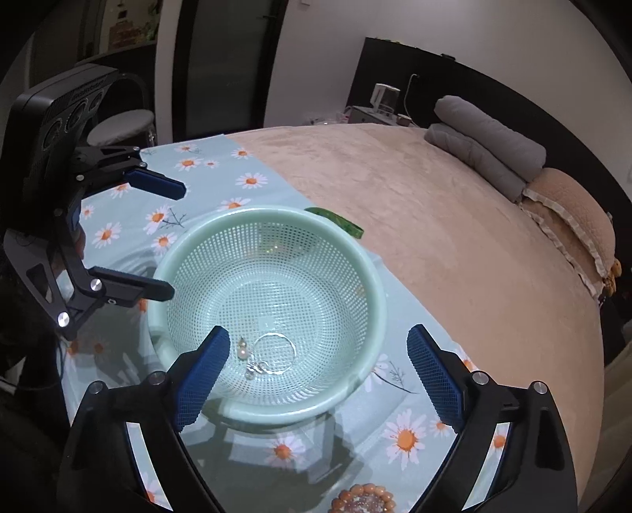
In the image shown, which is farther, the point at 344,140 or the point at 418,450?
the point at 344,140

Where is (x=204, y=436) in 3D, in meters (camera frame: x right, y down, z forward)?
(-0.102, 0.161, 0.165)

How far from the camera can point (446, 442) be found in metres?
0.194

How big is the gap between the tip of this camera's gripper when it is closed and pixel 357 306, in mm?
118

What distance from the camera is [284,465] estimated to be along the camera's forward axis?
0.541ft

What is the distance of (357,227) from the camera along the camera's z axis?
38.2 cm

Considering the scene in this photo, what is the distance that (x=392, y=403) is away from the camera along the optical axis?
0.734ft

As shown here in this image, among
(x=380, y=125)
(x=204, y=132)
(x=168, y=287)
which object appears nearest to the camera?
(x=168, y=287)

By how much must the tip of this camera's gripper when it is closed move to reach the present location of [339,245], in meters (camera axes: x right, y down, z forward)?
(0.025, -0.054, 0.121)

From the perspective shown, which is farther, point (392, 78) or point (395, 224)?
point (392, 78)

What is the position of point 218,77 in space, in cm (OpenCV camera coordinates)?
(-62.2, -120.5, 113.8)

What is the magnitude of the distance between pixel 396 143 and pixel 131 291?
0.975 meters

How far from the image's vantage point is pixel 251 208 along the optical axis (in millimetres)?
247

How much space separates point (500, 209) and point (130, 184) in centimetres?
102.4

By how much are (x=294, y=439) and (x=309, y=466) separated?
0.107ft

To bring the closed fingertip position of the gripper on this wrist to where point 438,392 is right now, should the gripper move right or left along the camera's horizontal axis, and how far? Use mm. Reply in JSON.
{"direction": "right", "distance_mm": 48}

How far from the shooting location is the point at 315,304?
28.3 centimetres

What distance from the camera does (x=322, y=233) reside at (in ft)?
0.837

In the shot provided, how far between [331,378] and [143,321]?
0.694 ft

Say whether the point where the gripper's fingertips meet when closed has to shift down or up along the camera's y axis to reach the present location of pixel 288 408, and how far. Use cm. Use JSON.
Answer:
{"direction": "down", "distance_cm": 6.5}

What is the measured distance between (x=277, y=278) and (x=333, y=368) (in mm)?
129

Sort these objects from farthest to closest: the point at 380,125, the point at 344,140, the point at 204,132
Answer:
the point at 204,132, the point at 380,125, the point at 344,140

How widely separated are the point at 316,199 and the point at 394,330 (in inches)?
10.62

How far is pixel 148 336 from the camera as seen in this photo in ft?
0.690

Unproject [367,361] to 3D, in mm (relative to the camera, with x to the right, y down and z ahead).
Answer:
(41, 76, 175)

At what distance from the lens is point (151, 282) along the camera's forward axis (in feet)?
0.378

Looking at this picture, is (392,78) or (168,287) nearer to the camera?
(168,287)
